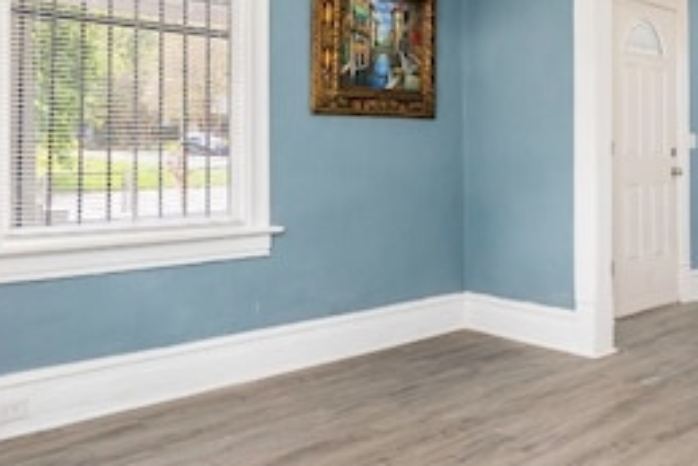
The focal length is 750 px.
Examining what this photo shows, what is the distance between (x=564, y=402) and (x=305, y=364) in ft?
5.11

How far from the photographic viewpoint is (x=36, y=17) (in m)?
3.62

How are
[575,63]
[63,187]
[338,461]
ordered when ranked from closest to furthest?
[338,461] < [63,187] < [575,63]

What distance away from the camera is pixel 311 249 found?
15.0 ft

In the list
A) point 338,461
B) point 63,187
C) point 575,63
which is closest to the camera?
point 338,461

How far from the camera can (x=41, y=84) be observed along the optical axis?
366cm

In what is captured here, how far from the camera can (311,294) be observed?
15.1 feet

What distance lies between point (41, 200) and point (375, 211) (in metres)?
1.91

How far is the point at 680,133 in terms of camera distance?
585cm

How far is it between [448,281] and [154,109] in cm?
229

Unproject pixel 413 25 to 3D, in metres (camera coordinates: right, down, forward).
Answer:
(0.45, -1.38, 4.90)

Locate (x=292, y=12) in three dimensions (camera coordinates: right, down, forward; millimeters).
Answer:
(-295, -1285, 4389)

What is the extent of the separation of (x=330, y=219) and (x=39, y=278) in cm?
160

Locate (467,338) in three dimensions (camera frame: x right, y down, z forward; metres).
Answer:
(0.83, 0.69, 5.05)

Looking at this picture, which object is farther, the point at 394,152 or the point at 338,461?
the point at 394,152

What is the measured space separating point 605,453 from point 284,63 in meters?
2.71

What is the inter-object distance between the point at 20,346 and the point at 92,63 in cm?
132

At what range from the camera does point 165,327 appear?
4.10 meters

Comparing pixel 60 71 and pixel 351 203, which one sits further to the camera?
pixel 351 203

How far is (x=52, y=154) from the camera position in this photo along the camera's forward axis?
12.3ft

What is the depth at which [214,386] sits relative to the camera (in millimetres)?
4234

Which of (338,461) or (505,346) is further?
(505,346)

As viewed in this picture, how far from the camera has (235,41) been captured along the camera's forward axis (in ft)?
13.9
